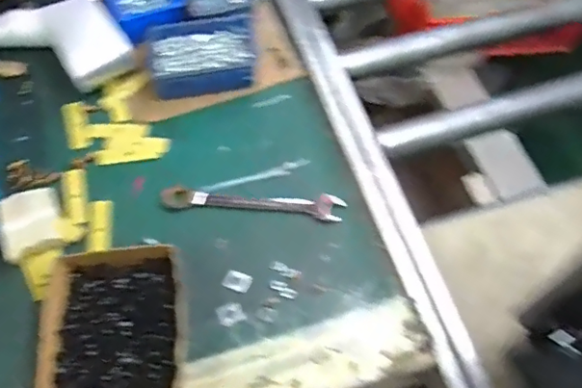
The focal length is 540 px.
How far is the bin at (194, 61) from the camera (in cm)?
73.8
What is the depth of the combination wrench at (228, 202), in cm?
64.1
